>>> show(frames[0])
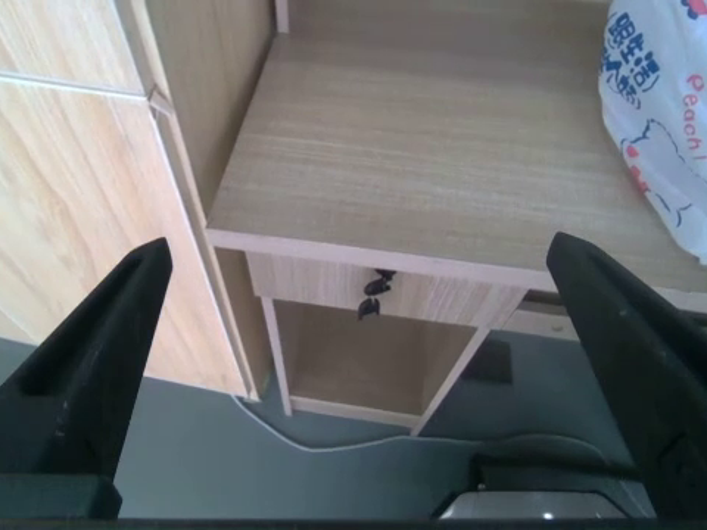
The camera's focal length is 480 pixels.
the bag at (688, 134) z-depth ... 45cm
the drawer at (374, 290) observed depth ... 48cm
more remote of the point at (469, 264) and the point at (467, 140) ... the point at (467, 140)
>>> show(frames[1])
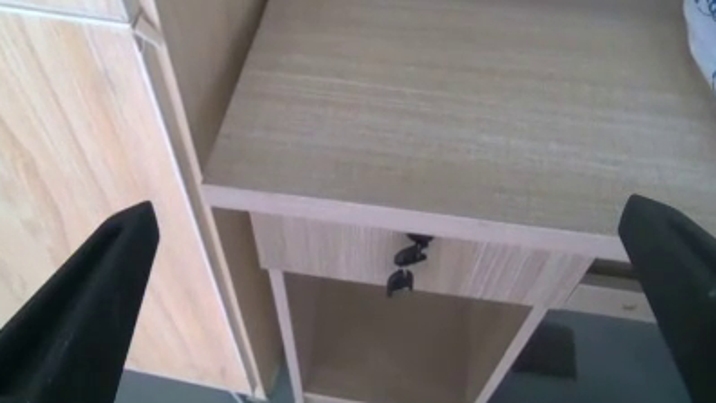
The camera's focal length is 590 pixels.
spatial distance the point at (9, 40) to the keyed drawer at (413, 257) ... 33cm
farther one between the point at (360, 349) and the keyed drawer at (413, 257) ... the point at (360, 349)
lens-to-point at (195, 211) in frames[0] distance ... 50cm
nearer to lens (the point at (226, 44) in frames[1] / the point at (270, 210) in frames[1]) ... the point at (270, 210) in frames[1]
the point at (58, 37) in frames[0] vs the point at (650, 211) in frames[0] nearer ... the point at (58, 37) in frames[0]
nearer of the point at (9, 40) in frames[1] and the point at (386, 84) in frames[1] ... the point at (9, 40) in frames[1]
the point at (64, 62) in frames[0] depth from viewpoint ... 36cm
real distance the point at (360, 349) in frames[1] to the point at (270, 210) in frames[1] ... 57cm
